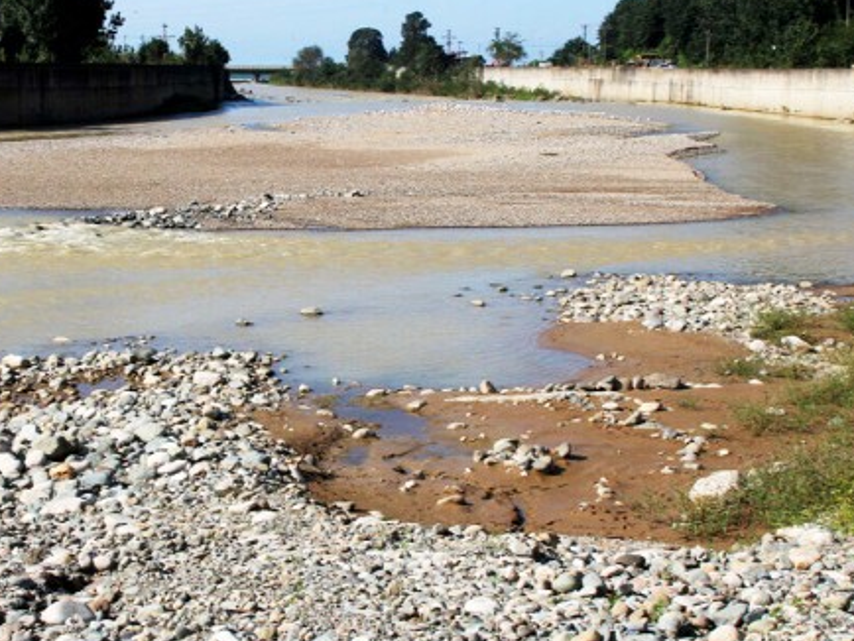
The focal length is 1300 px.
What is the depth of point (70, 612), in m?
7.457
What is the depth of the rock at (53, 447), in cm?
1059.4
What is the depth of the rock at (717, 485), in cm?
962.5
